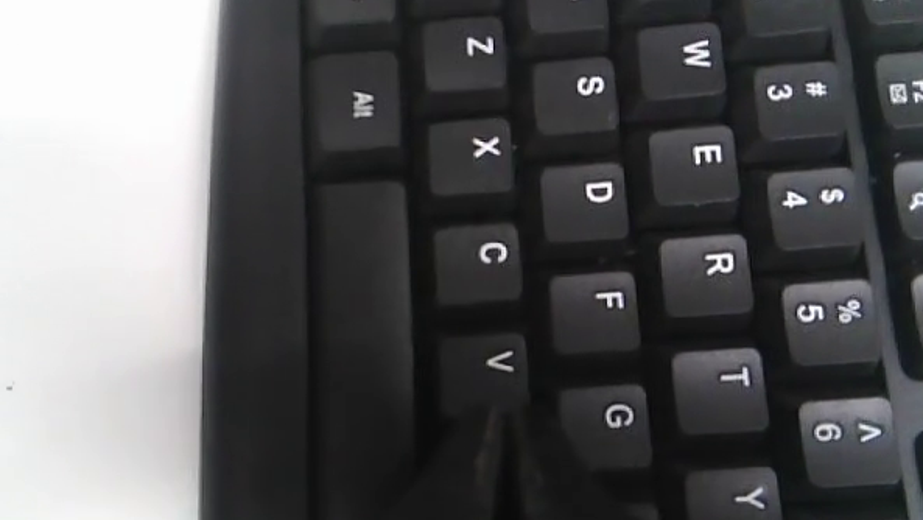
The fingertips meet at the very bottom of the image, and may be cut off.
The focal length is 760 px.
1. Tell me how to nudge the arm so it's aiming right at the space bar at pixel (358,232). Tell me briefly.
2.5 cm left and 3.6 cm up in the gripper's frame.
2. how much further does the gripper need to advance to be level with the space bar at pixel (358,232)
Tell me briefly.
2.6 cm along the approach axis.
